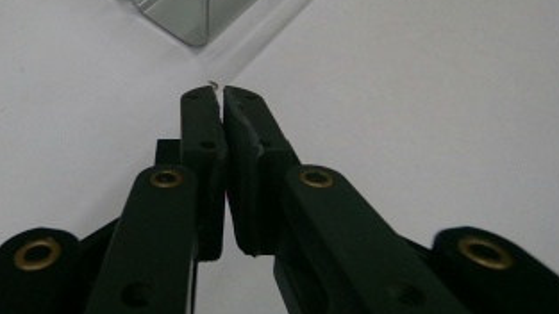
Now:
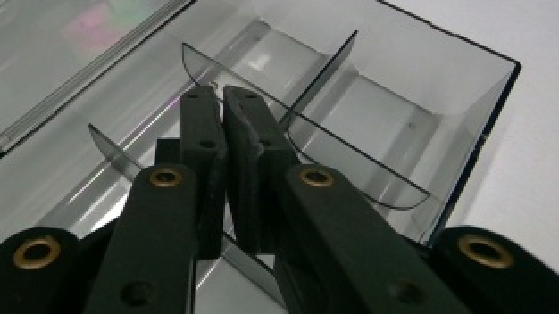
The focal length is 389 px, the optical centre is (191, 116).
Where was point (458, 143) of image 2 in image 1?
out of view
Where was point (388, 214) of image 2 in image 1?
out of view
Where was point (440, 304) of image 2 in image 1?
on the gripper
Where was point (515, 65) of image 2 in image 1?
out of view
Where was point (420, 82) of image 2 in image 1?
out of view
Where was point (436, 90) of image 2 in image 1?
out of view
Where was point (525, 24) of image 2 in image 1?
out of view
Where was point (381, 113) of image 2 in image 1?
out of view
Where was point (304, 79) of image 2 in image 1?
out of view
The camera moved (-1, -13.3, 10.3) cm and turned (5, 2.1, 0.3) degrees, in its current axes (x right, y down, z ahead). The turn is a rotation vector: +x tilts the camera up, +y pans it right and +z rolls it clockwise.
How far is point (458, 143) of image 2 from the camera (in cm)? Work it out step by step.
Same point in image 1: out of view, so can't triangulate
Depth by eye ≈ 15.3 cm
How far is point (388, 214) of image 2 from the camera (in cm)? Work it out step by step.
Same point in image 1: out of view, so can't triangulate
Depth by eye ≈ 16.0 cm
